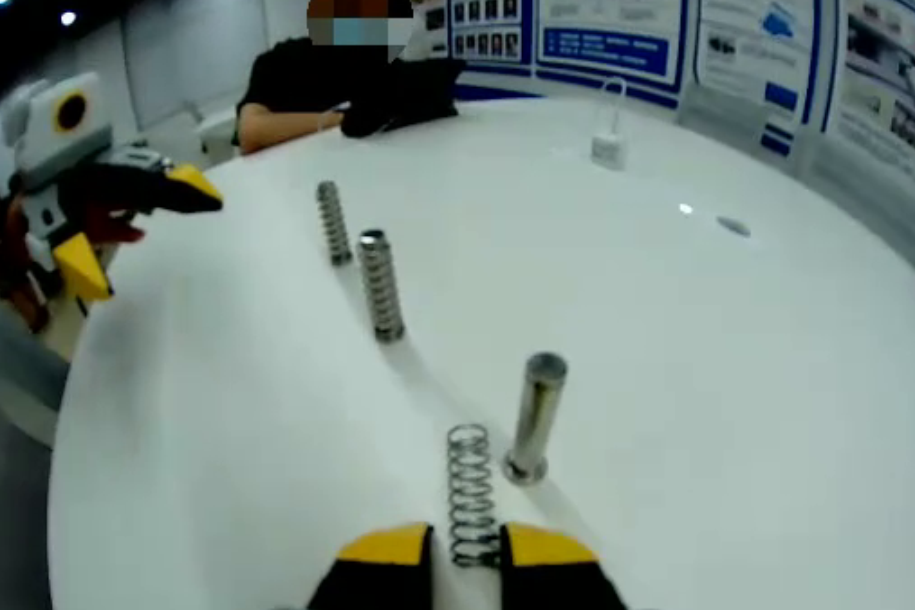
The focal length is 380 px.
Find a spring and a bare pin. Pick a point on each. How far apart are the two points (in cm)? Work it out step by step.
Spring: pixel (466, 486), depth ~ 13.3 cm
Bare pin: pixel (535, 415), depth ~ 10.6 cm
Offset across the image ~ 3.7 cm
Depth offset = 13.3 - 10.6 = 2.7 cm
Total distance = sqrt(offset across the image**2 + depth offset**2) = sqrt(3.7**2 + 2.7**2) = 4.6 cm
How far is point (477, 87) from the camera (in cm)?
282.5
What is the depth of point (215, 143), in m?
1.87
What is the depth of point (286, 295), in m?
0.22
